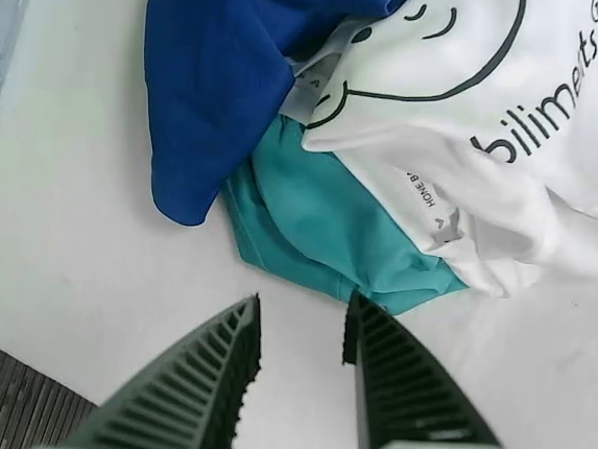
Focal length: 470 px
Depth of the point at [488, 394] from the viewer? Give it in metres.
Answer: 0.267 m
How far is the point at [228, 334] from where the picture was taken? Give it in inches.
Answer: 4.3 in
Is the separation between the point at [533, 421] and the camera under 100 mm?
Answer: no
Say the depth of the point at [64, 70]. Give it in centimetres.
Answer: 32.0 cm
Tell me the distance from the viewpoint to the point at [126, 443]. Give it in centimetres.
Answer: 7.8 cm
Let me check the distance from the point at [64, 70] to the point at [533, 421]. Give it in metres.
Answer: 0.364 m
